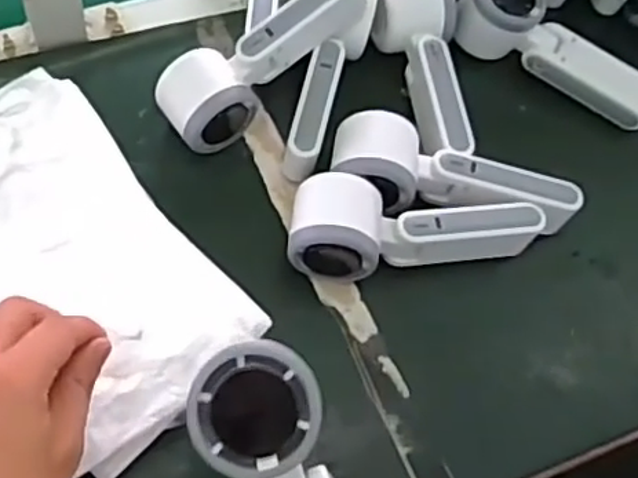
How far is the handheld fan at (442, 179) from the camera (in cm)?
55.3
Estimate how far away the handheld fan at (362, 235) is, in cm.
52.8
